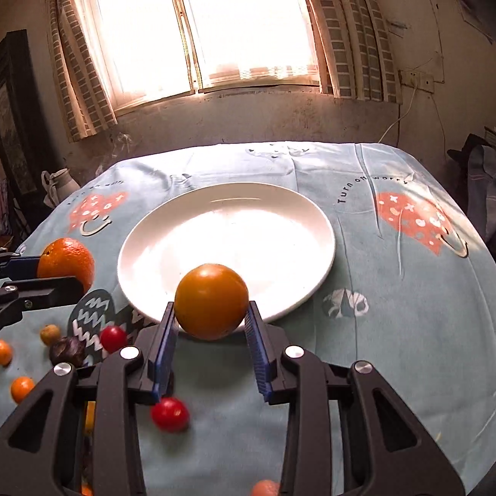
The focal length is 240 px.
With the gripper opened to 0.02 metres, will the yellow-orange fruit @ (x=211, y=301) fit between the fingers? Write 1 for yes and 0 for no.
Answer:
0
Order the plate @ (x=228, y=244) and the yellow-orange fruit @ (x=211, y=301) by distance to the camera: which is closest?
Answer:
It looks like the yellow-orange fruit is nearer.
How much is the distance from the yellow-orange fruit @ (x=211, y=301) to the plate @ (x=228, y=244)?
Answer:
roughly 0.201 metres
